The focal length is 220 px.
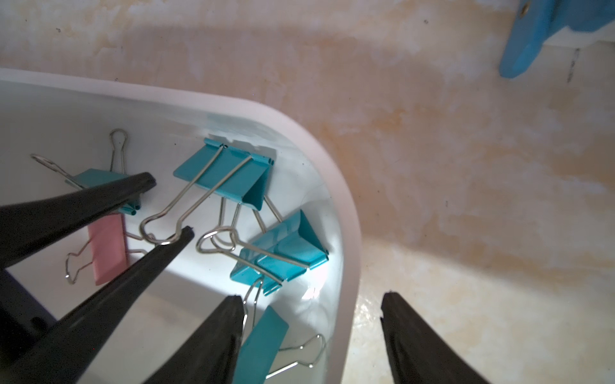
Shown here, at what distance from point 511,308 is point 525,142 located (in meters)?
0.084

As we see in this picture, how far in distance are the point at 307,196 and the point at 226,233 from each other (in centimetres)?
7.0

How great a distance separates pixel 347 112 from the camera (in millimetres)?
134

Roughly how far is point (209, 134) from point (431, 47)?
149 mm

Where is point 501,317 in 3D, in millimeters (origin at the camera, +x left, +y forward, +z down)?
(-109, 121, 67)

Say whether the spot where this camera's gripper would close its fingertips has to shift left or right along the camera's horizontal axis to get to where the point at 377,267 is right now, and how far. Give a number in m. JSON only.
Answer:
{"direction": "right", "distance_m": 0.044}

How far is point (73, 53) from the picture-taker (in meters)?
0.194

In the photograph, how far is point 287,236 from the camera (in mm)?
135

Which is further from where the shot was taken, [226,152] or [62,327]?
[226,152]

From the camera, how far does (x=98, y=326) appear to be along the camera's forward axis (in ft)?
0.295

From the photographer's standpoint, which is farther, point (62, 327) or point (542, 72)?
point (542, 72)

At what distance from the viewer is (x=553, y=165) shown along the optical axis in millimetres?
109

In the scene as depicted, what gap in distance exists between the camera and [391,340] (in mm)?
87

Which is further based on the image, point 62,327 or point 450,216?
point 450,216

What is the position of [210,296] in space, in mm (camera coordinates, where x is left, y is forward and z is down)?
(77, 171, 79)

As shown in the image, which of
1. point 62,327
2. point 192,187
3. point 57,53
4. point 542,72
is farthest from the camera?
point 57,53

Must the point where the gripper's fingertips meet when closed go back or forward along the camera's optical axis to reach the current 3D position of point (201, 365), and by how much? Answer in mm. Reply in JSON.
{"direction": "back", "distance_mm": 32}

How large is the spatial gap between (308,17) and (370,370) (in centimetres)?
21.8

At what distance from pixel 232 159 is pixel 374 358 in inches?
6.19

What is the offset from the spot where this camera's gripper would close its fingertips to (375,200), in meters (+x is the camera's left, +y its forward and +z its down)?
(-0.042, 0.038, -0.045)

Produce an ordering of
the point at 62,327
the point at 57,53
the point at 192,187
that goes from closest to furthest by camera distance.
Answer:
the point at 62,327 < the point at 192,187 < the point at 57,53

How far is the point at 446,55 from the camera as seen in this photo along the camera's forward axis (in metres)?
0.118

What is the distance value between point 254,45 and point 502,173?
0.547 feet

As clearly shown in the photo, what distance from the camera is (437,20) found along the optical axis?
0.118 meters

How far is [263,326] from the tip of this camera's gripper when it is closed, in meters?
0.072

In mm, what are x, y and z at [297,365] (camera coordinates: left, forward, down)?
(7, 158, 121)

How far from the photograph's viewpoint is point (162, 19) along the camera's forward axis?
16.6cm
